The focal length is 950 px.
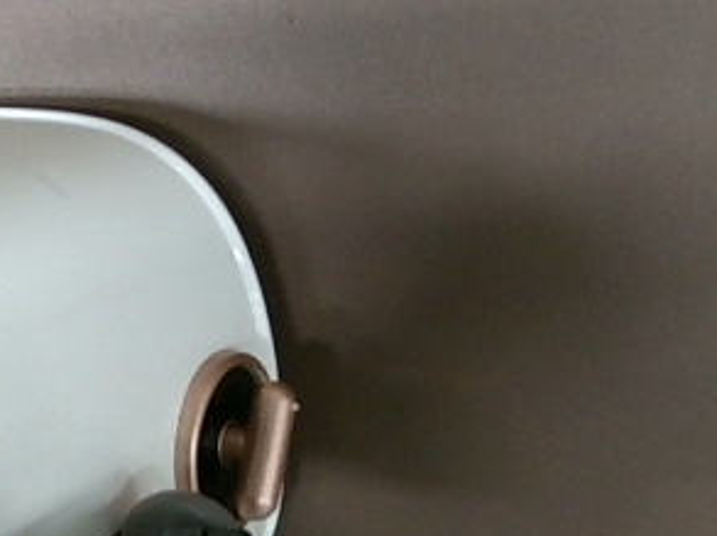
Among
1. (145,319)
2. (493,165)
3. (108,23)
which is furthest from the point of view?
(108,23)

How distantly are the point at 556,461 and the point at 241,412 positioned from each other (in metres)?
0.075

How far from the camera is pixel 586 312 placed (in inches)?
8.25

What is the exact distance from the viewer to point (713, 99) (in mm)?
187

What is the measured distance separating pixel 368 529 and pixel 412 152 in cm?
10.1

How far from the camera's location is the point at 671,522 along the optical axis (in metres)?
0.218

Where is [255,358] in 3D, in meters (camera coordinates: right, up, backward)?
(-0.023, -0.020, -0.209)

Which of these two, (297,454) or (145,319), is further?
(297,454)

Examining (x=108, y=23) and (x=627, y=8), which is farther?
(x=108, y=23)

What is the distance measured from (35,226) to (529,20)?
4.18 inches

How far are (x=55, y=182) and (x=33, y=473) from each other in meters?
0.067

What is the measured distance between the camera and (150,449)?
0.578 feet

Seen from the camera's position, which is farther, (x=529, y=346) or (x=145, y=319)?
(x=529, y=346)

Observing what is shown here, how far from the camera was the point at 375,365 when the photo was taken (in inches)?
9.11

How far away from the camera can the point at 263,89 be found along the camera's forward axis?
21.8cm

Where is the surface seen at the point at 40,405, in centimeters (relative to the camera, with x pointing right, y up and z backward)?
(-5.2, -2.3, -15.2)

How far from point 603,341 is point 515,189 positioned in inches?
1.51

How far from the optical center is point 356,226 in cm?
22.1

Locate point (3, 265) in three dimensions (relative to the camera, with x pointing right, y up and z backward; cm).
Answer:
(-6.2, 0.0, -16.1)

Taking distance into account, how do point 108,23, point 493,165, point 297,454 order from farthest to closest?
point 297,454
point 108,23
point 493,165

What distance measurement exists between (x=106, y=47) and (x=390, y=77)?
7.3cm

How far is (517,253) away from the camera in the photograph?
210 mm

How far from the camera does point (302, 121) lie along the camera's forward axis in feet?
0.713
